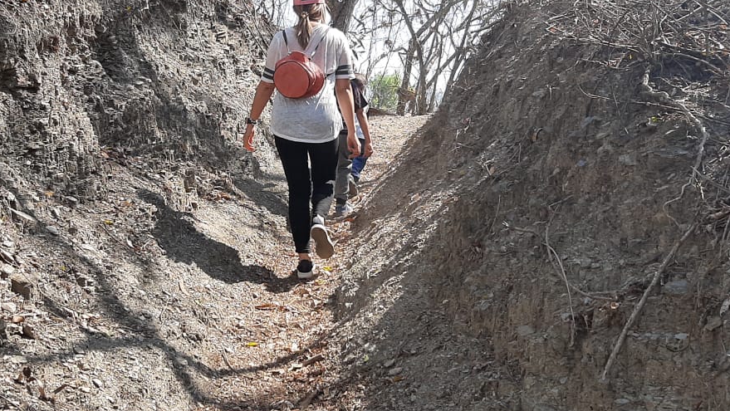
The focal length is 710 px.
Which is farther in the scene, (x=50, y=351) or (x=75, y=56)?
(x=75, y=56)

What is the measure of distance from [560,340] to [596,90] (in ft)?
5.91

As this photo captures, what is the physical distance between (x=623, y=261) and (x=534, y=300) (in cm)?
43

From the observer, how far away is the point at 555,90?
4.70 m

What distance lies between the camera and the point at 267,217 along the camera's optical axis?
6.49 m

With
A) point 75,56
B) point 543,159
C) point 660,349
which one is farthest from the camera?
point 75,56

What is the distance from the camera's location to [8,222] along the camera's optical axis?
4019 millimetres

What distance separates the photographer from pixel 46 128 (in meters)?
4.74

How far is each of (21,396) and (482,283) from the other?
2.36 meters

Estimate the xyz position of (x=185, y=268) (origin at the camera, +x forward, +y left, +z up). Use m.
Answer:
(5.00, 1.29, -0.45)

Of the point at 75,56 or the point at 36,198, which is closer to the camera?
the point at 36,198

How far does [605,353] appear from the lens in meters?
3.03

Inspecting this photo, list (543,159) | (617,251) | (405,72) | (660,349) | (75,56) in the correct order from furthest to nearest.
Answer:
(405,72), (75,56), (543,159), (617,251), (660,349)

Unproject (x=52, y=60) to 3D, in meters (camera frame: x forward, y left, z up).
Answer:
(5.17, 2.37, 1.10)

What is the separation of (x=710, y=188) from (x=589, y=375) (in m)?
0.99

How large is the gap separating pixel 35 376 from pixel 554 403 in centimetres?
238

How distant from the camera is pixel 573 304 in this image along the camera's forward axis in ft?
10.8

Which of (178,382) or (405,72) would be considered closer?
(178,382)

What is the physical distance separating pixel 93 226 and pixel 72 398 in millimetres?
1589

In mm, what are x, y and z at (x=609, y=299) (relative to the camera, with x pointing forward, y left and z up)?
(3172, -1043, -402)

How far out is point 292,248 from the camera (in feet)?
20.2

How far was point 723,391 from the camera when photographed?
8.66ft

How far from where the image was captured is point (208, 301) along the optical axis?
4.81 m
